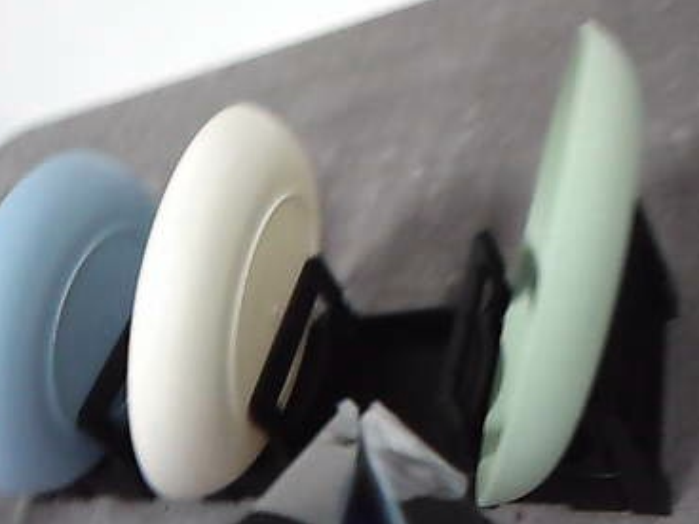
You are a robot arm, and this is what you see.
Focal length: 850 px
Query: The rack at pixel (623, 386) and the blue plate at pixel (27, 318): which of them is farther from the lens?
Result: The blue plate is farther.
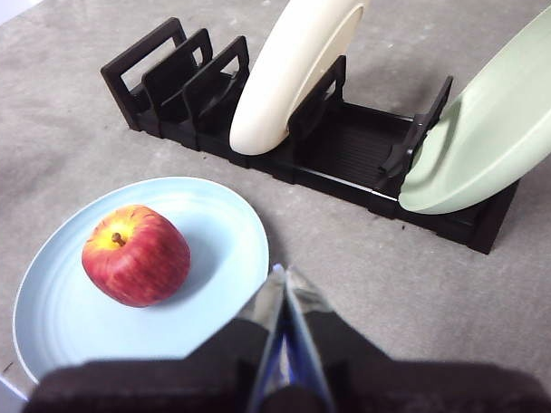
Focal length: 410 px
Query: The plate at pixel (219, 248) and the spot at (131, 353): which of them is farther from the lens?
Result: The plate at pixel (219, 248) is farther.
